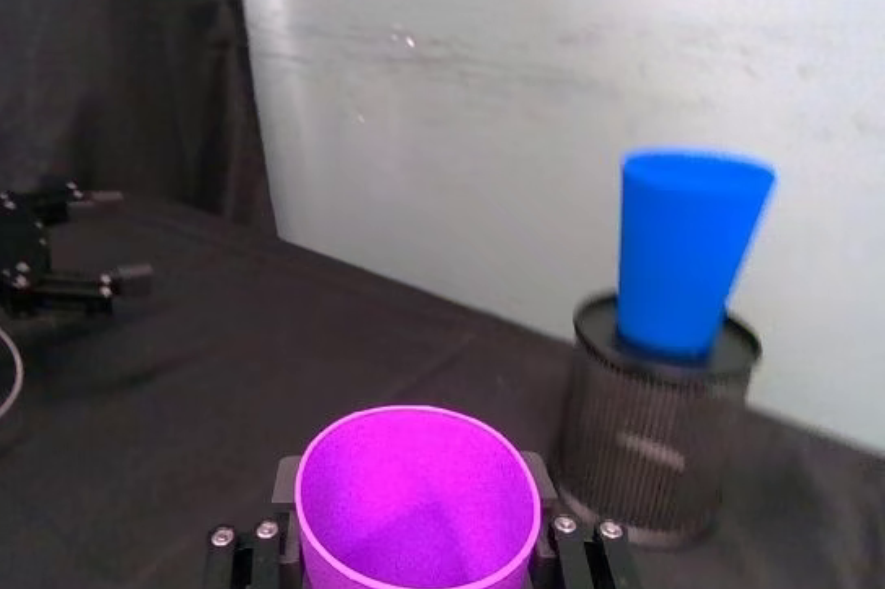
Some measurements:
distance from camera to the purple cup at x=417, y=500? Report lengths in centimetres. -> I'd say 16.6 centimetres.
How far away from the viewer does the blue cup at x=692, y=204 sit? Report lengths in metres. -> The camera is 0.260 metres from the blue cup at x=692, y=204.
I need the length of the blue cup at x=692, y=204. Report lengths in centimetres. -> Roughly 9.8 centimetres.
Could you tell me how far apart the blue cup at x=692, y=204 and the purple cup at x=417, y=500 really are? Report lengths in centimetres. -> Around 17.5 centimetres.
